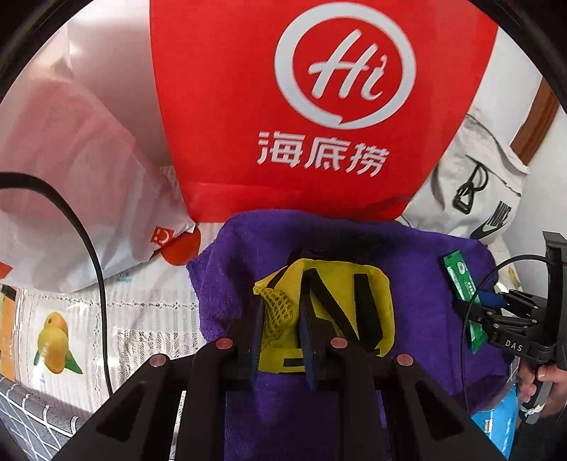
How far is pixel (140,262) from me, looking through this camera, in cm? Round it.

Looks like 16 cm.

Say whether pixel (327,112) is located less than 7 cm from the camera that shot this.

no

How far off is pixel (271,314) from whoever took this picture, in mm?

109 mm, roughly.

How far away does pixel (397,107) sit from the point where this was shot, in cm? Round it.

It's roughly 11 cm from the lens.

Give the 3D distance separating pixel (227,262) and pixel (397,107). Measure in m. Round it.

Around 0.16 m.

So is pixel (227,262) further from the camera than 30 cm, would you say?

no

